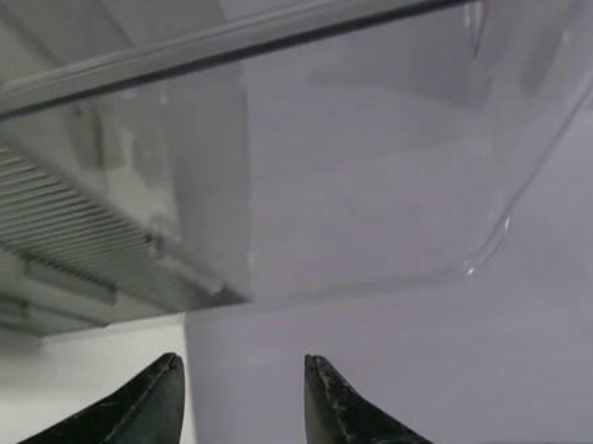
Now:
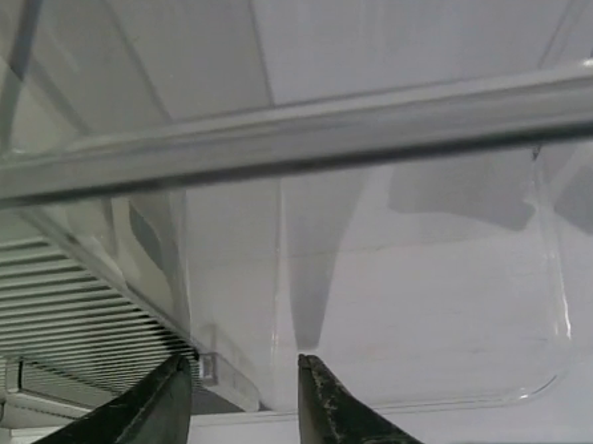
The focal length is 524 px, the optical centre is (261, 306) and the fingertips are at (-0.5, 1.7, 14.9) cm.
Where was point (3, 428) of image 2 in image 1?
[34, 335]
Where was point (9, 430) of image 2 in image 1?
[40, 337]
